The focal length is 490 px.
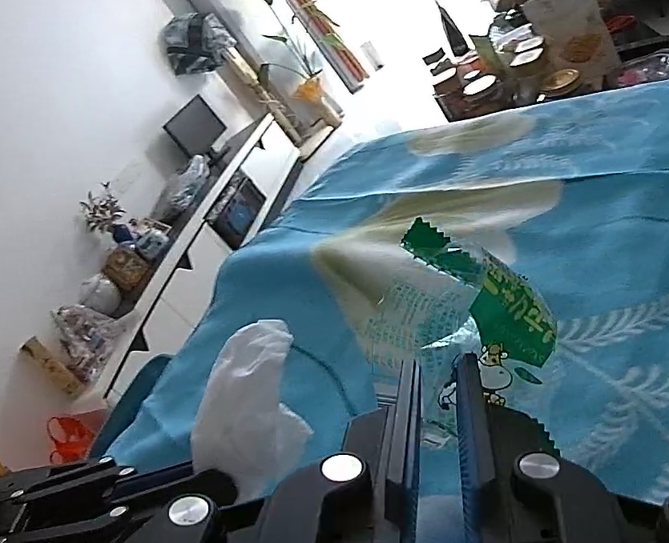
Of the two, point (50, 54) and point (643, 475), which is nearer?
point (643, 475)

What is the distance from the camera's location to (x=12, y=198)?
1643mm

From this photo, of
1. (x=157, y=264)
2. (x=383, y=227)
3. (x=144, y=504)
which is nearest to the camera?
(x=144, y=504)

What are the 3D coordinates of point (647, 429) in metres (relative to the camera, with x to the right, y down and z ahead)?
(0.090, 0.049, 0.119)

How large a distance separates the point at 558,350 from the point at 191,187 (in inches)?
90.30

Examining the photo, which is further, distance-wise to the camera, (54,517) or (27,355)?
(27,355)

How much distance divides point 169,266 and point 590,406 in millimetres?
1866

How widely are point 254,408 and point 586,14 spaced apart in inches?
37.06

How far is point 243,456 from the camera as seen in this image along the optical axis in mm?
180

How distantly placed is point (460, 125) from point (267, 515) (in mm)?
319

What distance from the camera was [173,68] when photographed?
2.622 metres

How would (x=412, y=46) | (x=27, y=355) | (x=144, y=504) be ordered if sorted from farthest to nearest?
(x=412, y=46) → (x=27, y=355) → (x=144, y=504)

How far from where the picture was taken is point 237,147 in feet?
8.184

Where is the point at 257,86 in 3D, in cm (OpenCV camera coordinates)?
(-51.3, -113.4, 289.5)

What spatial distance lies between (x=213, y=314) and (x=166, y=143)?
2336mm

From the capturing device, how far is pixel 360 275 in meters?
0.262

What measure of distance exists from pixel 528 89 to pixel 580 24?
0.185m

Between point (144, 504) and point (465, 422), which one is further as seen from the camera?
point (144, 504)

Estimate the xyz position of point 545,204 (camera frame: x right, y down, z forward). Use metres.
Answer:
(0.100, -0.032, 0.218)

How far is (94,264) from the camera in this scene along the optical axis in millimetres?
1895

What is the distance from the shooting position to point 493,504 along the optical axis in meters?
0.073

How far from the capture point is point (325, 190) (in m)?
0.399

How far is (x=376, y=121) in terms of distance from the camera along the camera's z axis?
2675mm
